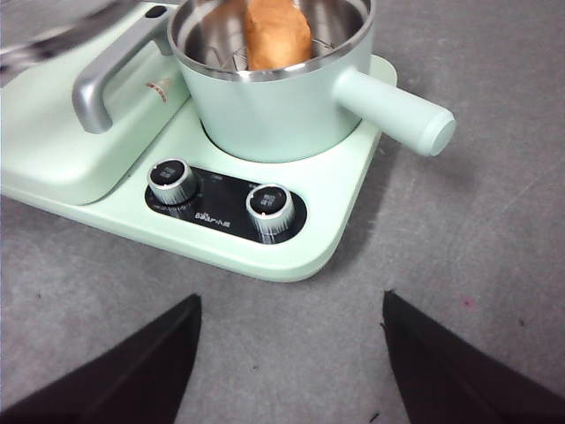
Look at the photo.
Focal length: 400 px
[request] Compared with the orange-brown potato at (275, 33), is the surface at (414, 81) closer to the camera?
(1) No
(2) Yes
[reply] 1
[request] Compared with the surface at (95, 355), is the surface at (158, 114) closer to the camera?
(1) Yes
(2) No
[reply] 2
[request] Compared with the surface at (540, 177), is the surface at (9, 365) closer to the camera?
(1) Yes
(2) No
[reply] 1
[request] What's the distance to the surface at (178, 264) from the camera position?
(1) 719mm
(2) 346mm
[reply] 2
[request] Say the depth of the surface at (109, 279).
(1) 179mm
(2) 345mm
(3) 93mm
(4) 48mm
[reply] 2
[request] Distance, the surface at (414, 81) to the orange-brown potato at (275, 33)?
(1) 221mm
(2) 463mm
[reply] 1
